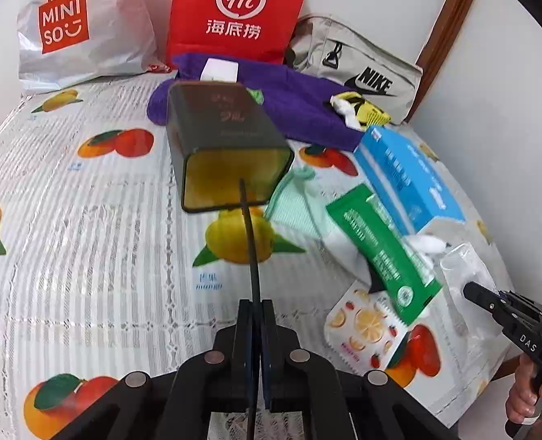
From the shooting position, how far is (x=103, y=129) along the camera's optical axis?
223 mm

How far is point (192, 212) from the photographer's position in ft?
0.619

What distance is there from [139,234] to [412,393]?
0.814ft

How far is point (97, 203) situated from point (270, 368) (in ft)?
0.591

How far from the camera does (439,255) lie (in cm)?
24.9

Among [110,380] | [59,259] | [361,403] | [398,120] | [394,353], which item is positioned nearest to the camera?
[361,403]

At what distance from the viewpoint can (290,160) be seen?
0.186 meters

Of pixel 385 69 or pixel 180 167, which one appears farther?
pixel 385 69

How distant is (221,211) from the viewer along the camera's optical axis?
201 mm

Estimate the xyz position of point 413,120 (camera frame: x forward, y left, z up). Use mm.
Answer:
(718, -492, 352)

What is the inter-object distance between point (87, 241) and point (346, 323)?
0.198 meters

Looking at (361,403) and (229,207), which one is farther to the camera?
(229,207)

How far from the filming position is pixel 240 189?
18.6 centimetres

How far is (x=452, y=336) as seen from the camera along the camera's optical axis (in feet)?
0.626

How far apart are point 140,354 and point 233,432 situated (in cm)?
7.0

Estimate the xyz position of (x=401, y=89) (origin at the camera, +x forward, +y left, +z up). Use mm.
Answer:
(481, -314, 317)

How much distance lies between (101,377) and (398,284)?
0.226 m

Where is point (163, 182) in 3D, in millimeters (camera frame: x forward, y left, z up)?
(201, 91, 34)

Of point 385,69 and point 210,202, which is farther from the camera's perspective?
point 385,69

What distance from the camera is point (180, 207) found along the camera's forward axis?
0.190m

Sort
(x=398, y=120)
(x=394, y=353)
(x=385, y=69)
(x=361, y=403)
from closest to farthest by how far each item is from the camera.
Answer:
(x=361, y=403) → (x=394, y=353) → (x=385, y=69) → (x=398, y=120)

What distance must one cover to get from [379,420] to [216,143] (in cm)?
16.1

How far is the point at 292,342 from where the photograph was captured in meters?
0.086
